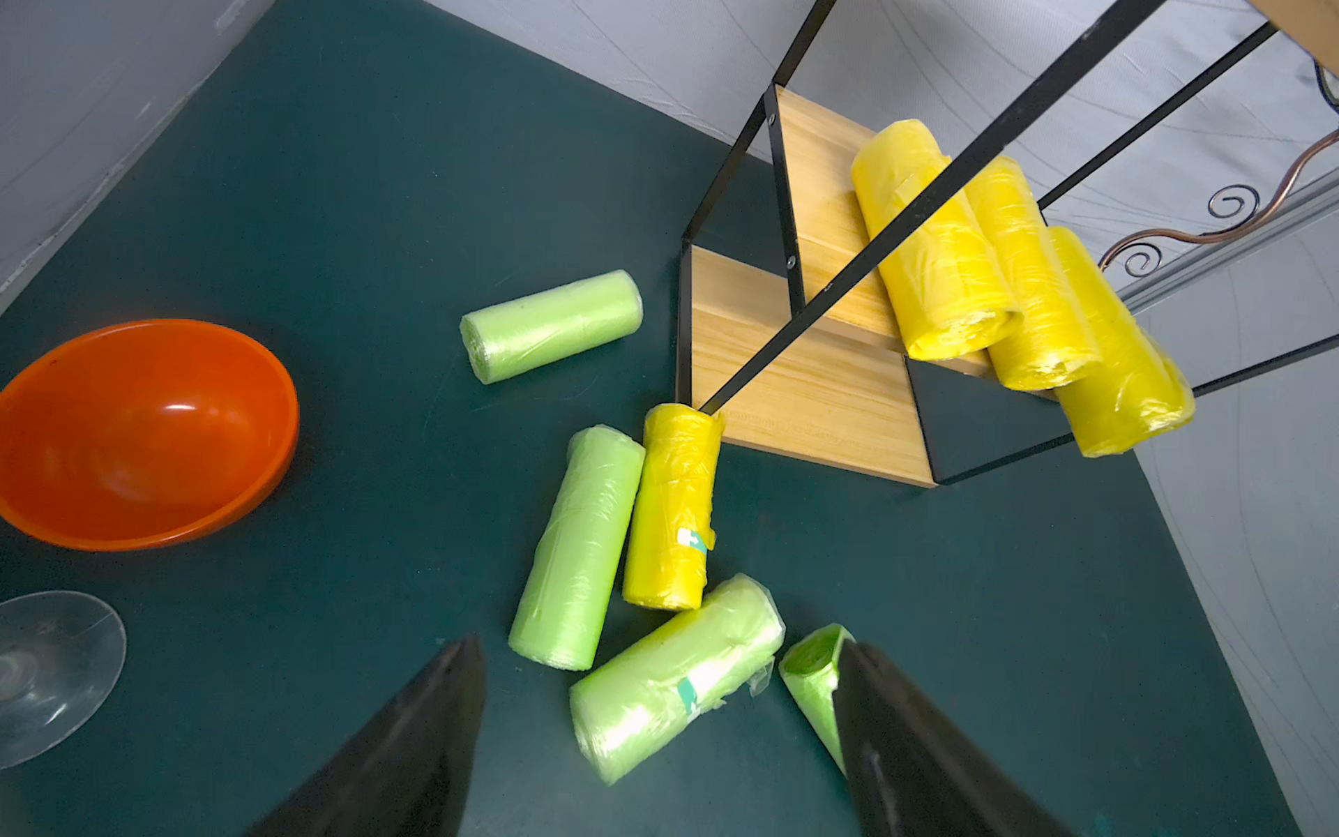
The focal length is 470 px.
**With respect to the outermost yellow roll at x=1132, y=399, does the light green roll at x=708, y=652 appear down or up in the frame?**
down

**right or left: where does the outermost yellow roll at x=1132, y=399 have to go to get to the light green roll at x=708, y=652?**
left

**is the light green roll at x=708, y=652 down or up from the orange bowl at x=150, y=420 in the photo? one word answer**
down

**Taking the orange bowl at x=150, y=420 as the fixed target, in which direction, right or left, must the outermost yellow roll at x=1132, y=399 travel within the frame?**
left

